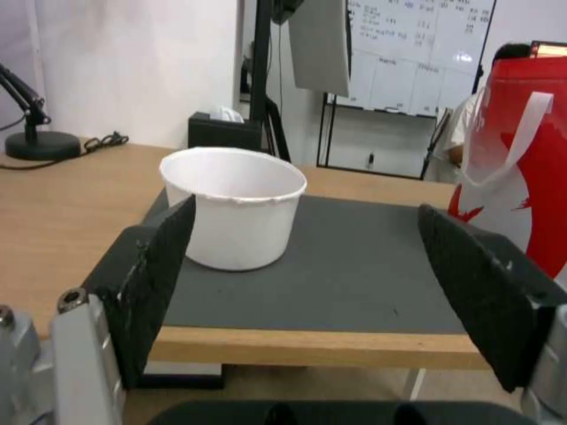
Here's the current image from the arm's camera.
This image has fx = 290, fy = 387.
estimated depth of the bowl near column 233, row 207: 36 cm
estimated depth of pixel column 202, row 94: 87 cm
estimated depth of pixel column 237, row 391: 119 cm
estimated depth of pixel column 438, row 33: 292 cm
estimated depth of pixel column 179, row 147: 90 cm
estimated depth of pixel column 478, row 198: 57 cm
